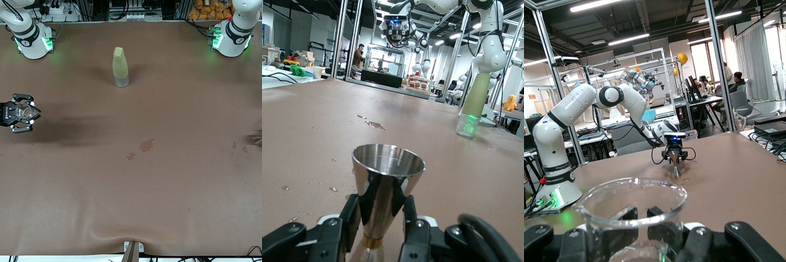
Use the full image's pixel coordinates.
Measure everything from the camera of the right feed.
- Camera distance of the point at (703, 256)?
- Roughly 9.8 cm.
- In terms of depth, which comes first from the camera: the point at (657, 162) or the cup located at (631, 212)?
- The cup located at (631, 212) is nearer.
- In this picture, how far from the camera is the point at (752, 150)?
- The depth is 115.8 cm.
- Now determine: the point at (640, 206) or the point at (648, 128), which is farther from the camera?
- The point at (648, 128).
